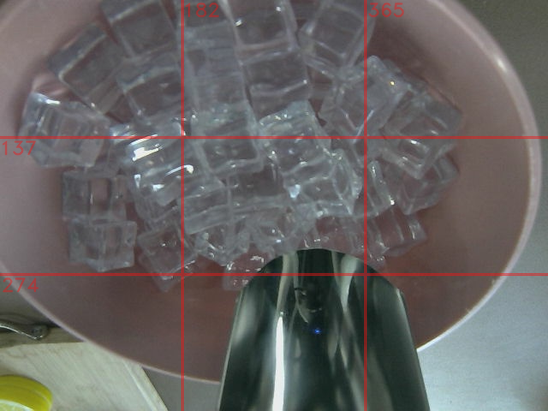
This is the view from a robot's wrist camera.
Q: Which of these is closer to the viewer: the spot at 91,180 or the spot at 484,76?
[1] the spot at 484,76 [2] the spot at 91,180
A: 1
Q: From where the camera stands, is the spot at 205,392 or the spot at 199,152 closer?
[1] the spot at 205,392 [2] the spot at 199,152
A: 2
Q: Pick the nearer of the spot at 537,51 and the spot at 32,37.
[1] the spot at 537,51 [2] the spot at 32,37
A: 2
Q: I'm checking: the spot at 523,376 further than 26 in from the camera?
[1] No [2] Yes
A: 1
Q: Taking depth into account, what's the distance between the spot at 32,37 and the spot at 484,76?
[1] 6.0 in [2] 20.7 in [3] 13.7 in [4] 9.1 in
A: 1
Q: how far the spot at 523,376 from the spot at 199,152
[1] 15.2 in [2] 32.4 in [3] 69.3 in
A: 1
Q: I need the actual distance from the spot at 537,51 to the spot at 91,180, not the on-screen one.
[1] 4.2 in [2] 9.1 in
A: 2
